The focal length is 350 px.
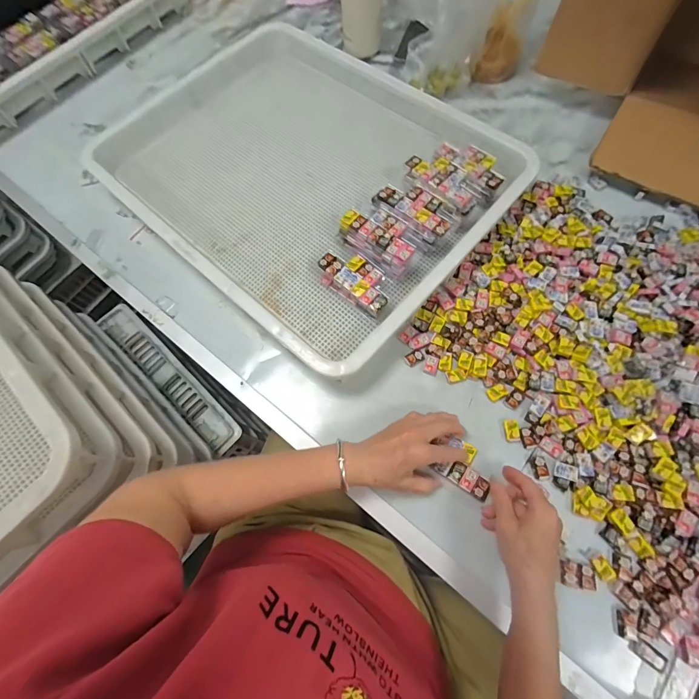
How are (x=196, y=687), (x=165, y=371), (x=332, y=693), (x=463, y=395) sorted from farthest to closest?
1. (x=165, y=371)
2. (x=463, y=395)
3. (x=332, y=693)
4. (x=196, y=687)

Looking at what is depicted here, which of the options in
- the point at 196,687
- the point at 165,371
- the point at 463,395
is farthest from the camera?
the point at 165,371

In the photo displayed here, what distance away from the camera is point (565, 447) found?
44.6 centimetres

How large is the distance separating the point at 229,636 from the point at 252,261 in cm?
47.8

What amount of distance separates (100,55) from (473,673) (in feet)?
4.360

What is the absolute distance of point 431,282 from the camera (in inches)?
18.80

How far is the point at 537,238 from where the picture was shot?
0.547 metres

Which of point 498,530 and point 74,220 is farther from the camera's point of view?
point 74,220

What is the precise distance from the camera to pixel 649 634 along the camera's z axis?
37.0 centimetres

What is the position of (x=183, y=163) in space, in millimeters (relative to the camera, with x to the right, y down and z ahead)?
(-306, -342, 642)

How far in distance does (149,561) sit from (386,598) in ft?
0.902

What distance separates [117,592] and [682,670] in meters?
0.539

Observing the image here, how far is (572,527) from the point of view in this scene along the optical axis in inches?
16.44

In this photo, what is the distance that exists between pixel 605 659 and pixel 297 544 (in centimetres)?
35.1

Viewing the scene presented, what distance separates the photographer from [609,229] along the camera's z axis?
1.787ft

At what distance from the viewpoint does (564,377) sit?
0.460m

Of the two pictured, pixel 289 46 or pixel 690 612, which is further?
pixel 289 46

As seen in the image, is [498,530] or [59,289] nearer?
[498,530]

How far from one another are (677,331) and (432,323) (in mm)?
318

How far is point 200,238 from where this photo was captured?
57.6 centimetres

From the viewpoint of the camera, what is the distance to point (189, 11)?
89.1 centimetres

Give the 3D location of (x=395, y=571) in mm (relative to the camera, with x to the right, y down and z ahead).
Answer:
(56, 273, 429)

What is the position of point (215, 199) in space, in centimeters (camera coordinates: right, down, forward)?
(-23.2, -26.0, 60.5)
